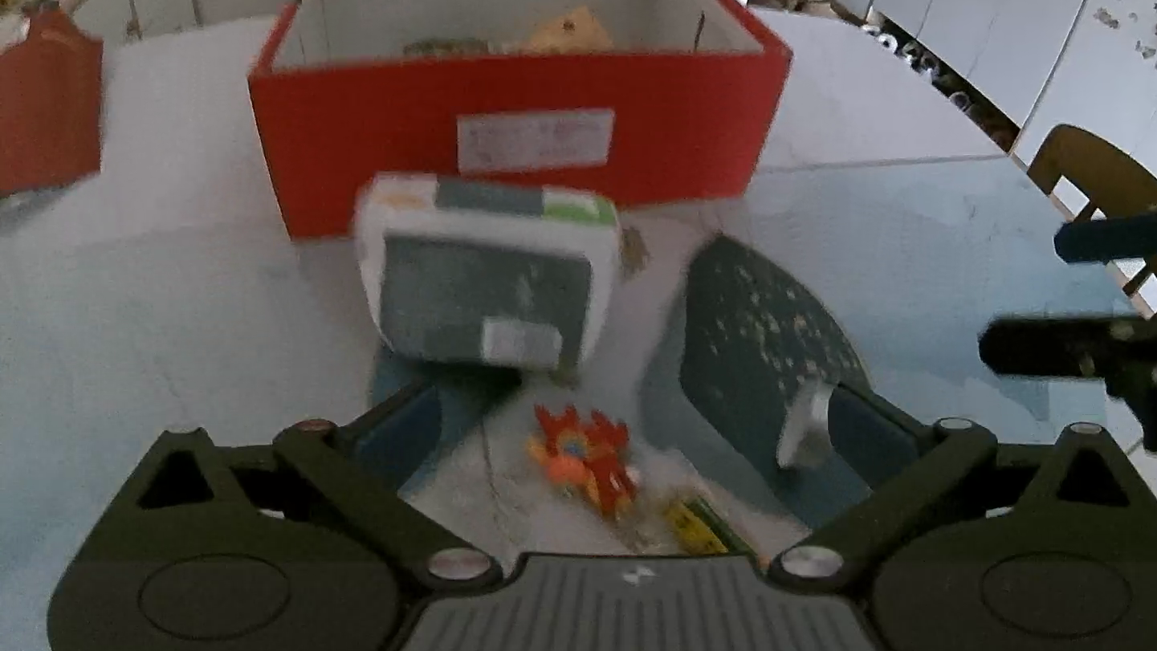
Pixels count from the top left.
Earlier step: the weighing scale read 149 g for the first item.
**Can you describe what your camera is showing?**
My dark gripper is over a pale table with a white and grey packet, a few small colourful items and an open red box with a white label behind them.

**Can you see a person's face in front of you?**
No

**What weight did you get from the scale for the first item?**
149 g

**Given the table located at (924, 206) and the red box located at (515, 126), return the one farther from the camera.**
Depth comparison of the table located at (924, 206) and the red box located at (515, 126): the farther is the table.

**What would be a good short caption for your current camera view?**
Gripper over a cluttered tabletop

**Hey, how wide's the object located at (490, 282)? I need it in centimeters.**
From the image, the width of the object located at (490, 282) is estimated at 8 centimetres.

